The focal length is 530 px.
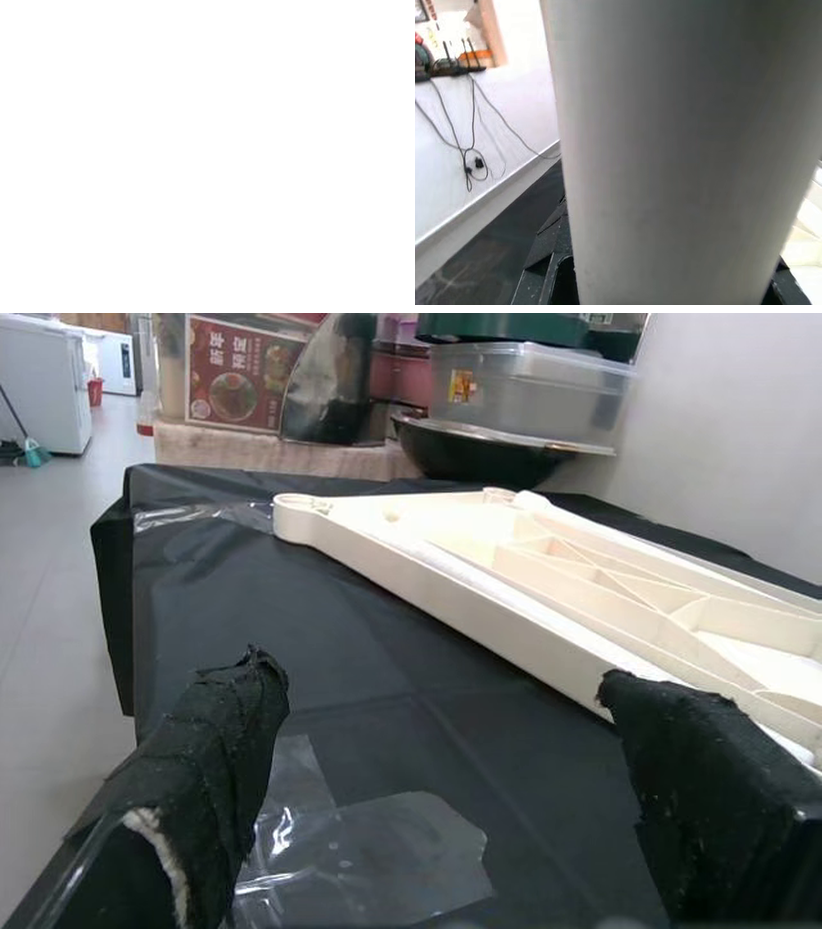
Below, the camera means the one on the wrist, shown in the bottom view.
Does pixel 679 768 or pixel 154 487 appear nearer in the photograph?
pixel 679 768

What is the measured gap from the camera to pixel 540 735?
11.10 inches

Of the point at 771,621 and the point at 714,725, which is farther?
the point at 771,621

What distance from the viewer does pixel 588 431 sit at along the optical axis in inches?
35.35

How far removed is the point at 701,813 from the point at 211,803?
6.7 cm

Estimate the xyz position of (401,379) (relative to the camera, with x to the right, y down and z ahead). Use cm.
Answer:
(-2.6, -53.1, 114.8)

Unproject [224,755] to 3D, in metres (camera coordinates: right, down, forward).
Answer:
(-0.026, 0.019, 0.072)

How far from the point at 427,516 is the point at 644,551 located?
221mm

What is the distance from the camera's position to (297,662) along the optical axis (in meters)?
0.311

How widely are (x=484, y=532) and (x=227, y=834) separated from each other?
0.520m

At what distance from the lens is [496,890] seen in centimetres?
19.2

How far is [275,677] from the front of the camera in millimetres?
95

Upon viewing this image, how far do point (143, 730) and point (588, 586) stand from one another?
0.331 meters

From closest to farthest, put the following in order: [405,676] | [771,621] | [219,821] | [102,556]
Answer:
[219,821] < [405,676] < [771,621] < [102,556]

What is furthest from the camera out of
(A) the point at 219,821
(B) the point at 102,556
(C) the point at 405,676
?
(B) the point at 102,556

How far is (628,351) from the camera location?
87.0 cm

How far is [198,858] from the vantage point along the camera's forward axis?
0.066 meters

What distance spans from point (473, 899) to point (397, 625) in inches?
8.31

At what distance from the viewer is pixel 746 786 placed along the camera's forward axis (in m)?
0.065

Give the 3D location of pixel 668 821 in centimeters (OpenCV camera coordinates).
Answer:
(3.9, 3.1, 8.0)

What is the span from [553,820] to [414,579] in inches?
8.54

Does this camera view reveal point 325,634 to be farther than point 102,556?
No

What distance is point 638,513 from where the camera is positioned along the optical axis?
89.8 centimetres
